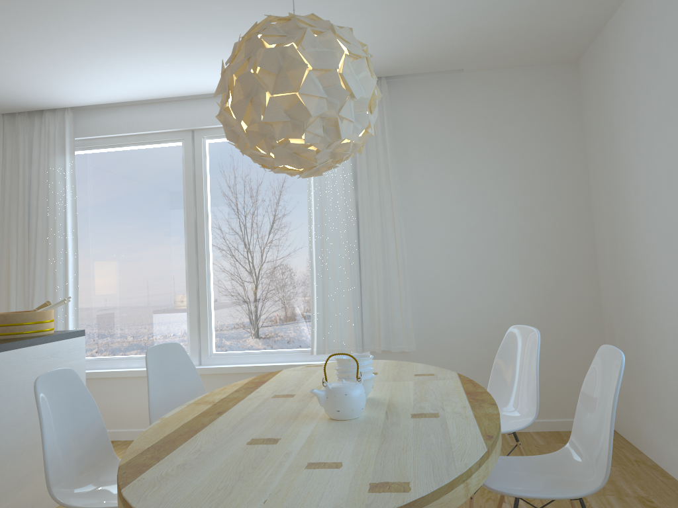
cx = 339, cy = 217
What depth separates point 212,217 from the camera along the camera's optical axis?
479 cm

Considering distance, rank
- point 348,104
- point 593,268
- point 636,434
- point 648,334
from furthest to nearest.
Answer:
point 593,268, point 636,434, point 648,334, point 348,104

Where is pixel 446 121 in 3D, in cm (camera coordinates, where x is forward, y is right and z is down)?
(452, 83, -74)

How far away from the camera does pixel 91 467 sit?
2253mm

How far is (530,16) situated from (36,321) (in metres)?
3.43

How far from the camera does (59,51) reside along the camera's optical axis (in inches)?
146

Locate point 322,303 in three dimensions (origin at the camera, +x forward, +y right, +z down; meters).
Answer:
(4.44, -0.13, 0.65)

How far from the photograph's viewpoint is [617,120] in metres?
3.68

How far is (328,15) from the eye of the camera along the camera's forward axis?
340cm

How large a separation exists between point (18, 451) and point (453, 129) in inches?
137

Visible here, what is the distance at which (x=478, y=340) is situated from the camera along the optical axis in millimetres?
4336

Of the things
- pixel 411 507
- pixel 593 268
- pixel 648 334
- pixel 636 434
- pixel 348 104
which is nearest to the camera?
pixel 411 507

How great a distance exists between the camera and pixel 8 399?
9.66ft

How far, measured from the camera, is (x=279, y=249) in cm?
469

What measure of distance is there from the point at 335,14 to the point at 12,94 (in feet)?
8.81

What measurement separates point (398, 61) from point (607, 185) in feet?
5.48

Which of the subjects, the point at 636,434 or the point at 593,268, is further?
the point at 593,268

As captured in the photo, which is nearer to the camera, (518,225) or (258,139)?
(258,139)

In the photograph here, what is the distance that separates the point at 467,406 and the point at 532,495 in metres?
0.33

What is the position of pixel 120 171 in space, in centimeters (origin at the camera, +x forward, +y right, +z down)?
(493, -183, -38)

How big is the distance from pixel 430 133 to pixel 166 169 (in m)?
2.19

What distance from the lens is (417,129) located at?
14.9 ft

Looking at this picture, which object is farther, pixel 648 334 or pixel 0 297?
pixel 0 297
